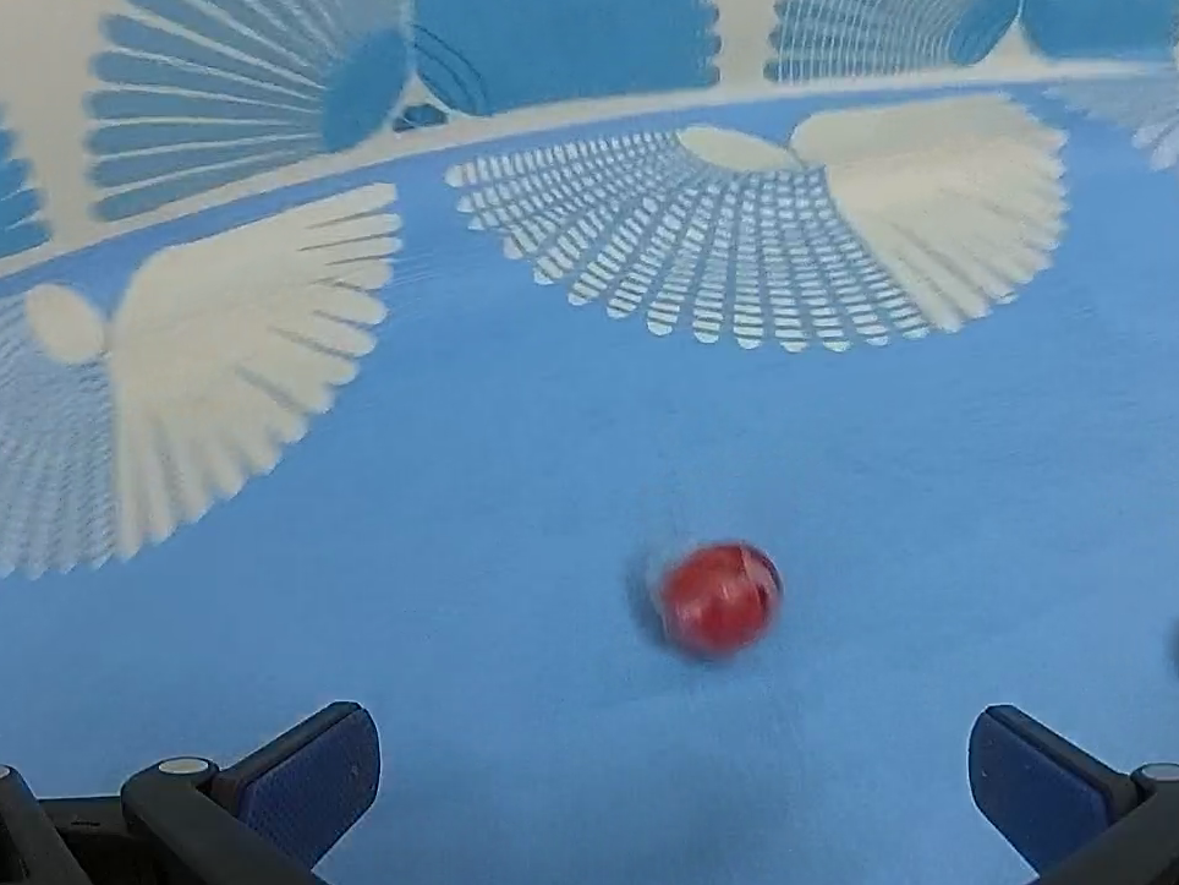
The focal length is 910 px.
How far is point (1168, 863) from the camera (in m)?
0.07
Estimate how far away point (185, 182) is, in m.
0.33
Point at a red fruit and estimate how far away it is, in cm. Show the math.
Location: (723, 594)
Endpoints: (661, 618), (780, 579)
Span in pixels = sqrt((780 - 661)^2 + (618 - 579)^2) = 125 px
Actual span: about 3.4 cm
Distance from the camera = focal length * actual span / span in pixels = 910 * 3.4 / 125 = 24.8 cm
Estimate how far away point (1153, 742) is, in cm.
23.2
